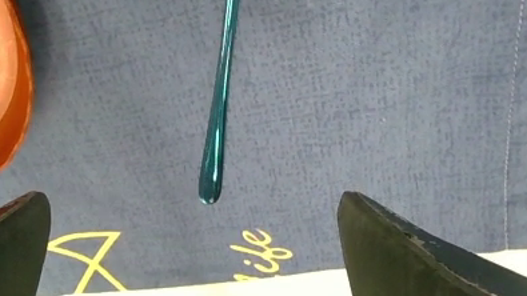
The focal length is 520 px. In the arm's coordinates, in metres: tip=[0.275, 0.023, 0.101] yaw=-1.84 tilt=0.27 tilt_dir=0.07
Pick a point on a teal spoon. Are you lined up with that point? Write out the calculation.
Teal spoon: pixel (232, 16)
Where the gripper would land: (213, 60)
Offset right in the picture ~ 0.007 m
Offset up in the picture ~ 0.020 m
Picture right, in the arm's axes = (cos(yaw), sin(yaw)) = (cos(-1.84), sin(-1.84)) = (-0.266, -0.964)
Picture up, in the arm's axes = (-sin(yaw), cos(yaw)) = (0.964, -0.266)
Move = offset right * picture right + offset up * picture up = 0.007 * (-0.266, -0.964) + 0.020 * (0.964, -0.266) = (0.017, -0.012) m
Target = tip + move = (0.275, 0.023) + (0.017, -0.012) = (0.292, 0.011) m
Length of the move = sqrt(0.017**2 + (-0.012)**2) = 0.021 m
Lined up (within 0.02 m)? 0.021 >= 0.02, so no
